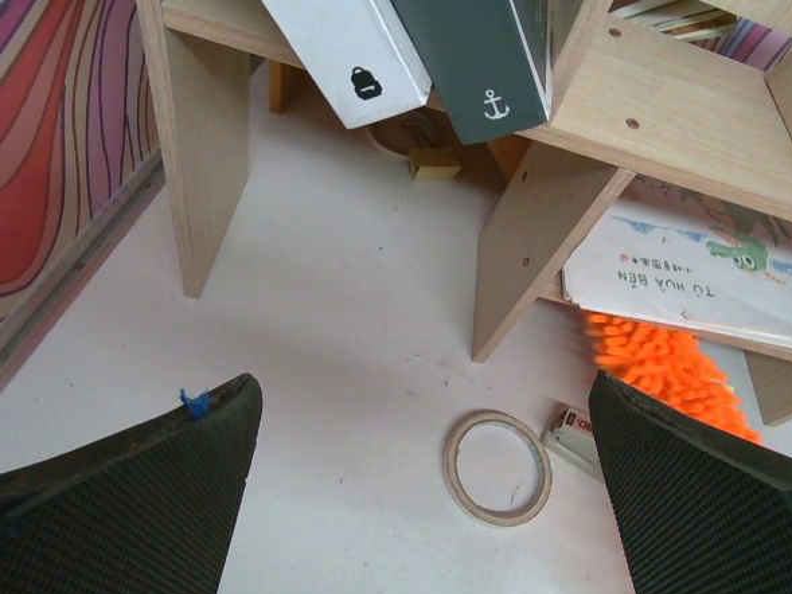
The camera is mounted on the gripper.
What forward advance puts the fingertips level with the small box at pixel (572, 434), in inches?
5
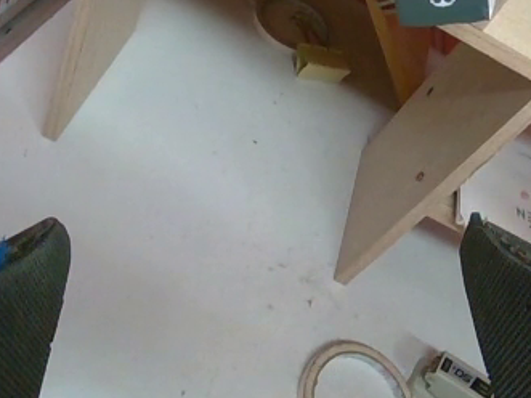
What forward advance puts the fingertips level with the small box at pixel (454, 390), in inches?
3
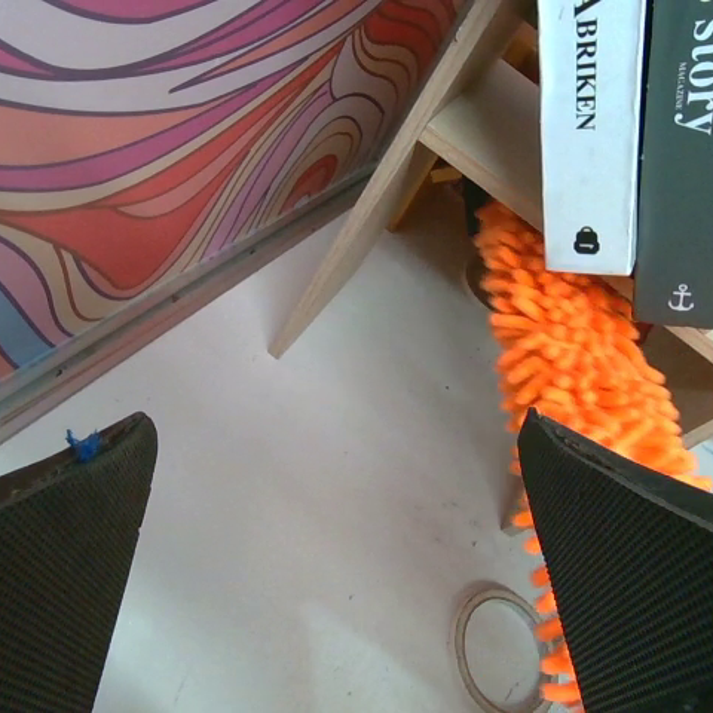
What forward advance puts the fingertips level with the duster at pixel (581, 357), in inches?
4
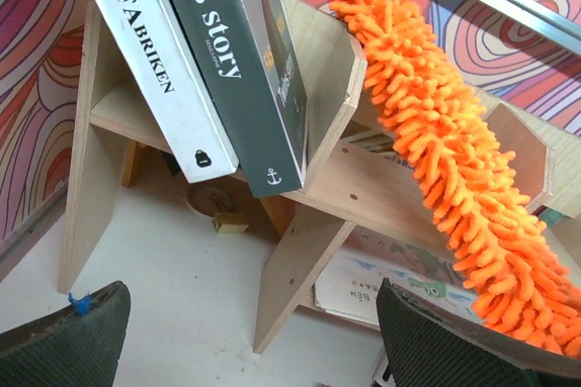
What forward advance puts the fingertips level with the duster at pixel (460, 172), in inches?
6
